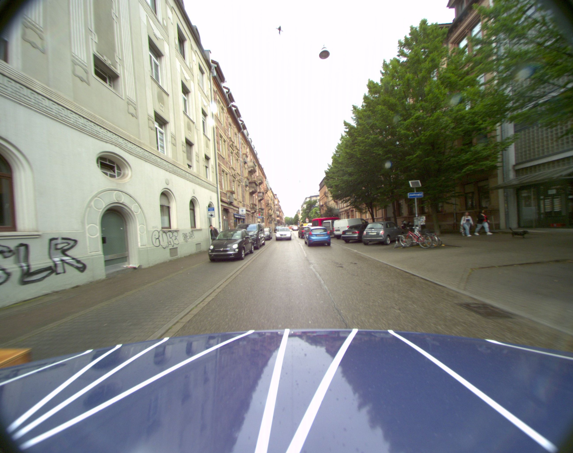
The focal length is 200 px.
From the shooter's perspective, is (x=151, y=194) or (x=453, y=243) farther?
(x=453, y=243)

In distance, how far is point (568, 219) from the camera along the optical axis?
1247 cm

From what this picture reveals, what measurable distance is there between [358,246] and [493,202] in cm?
939

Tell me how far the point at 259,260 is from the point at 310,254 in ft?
10.4

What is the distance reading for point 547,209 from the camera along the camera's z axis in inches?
429

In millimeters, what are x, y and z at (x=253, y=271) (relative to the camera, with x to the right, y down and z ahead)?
(-1305, 1622, 7662)

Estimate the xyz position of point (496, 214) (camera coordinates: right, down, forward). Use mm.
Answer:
(13918, -975, 13404)

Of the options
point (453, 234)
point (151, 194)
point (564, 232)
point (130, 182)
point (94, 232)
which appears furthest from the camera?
point (453, 234)

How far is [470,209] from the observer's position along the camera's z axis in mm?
17265

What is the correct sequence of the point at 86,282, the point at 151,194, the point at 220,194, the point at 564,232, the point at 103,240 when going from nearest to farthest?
the point at 86,282 → the point at 103,240 → the point at 151,194 → the point at 564,232 → the point at 220,194

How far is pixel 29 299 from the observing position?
465cm

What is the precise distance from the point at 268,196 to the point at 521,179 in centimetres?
5399

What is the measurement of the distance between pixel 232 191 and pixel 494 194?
20.5 metres

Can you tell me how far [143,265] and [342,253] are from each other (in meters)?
9.63

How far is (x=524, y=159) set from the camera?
1192 cm

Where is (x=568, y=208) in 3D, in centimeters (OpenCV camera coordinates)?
(1744, -126, 1247)

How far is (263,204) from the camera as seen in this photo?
163 ft

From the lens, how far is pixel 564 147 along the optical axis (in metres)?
10.2

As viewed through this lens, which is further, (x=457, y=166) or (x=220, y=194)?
(x=220, y=194)

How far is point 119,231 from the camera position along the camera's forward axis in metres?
7.81

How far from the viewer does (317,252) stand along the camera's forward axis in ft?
40.3

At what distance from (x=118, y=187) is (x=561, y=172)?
20.2 metres
